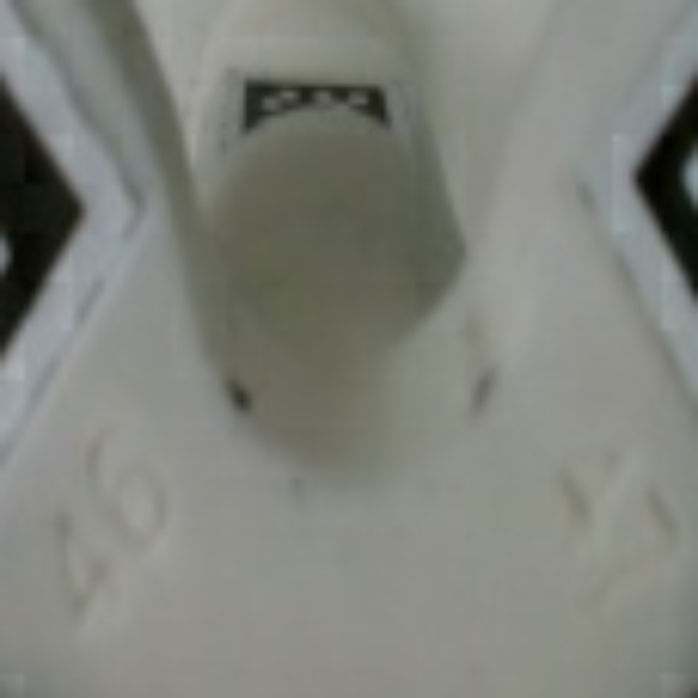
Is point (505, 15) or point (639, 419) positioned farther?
point (505, 15)

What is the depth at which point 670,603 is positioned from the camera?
0.07 m

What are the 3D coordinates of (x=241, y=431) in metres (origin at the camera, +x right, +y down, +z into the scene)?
(-0.008, 0.003, 0.068)

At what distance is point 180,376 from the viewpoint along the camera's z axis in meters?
0.07

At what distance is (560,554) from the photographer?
71 millimetres

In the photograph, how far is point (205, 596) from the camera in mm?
71

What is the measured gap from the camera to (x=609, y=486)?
0.07m

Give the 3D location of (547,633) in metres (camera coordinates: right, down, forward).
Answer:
(0.014, 0.012, 0.073)

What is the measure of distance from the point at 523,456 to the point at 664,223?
1.3 centimetres

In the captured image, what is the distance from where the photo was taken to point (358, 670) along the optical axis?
7.3 centimetres

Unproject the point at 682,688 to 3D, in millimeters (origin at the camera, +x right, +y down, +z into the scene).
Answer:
(24, 14, 74)

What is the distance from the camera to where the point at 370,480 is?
2.74 inches

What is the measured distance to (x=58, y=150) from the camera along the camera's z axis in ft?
0.21

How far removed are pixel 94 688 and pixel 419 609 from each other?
2.4 cm

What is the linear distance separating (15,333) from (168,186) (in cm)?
1.2

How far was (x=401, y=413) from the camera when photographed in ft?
0.24

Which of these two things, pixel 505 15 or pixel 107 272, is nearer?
pixel 107 272
